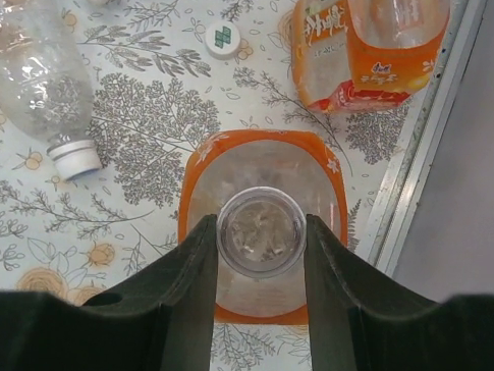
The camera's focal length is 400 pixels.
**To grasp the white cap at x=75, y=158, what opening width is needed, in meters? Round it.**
0.03 m.

